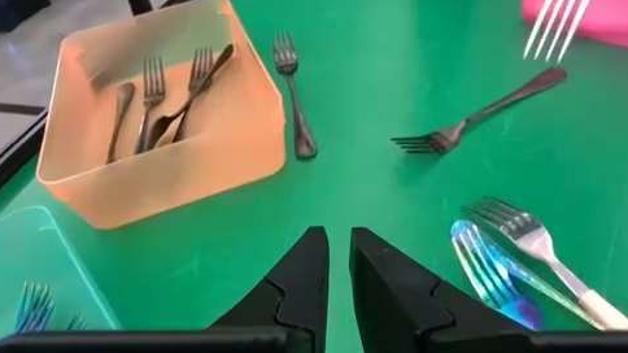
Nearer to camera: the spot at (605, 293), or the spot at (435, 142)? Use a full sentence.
From the camera's viewpoint, the closer of the spot at (605, 293) and the spot at (435, 142) is the spot at (605, 293).

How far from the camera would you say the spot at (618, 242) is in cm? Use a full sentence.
The z-distance from the camera to the spot at (618, 242) is 27.8 centimetres.

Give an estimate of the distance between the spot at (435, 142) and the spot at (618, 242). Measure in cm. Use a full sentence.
Between the spot at (435, 142) and the spot at (618, 242), the distance is 14.3 centimetres.

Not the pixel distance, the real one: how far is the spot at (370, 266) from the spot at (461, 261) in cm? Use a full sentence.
The actual distance between the spot at (370, 266) and the spot at (461, 261) is close to 21.8 centimetres.

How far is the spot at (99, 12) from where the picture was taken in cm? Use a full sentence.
Measured from the camera, the spot at (99, 12) is 276.7 centimetres away.

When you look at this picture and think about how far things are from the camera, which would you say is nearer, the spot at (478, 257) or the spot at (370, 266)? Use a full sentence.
Comparing the spot at (478, 257) and the spot at (370, 266), the smaller distance from the camera belongs to the spot at (370, 266).

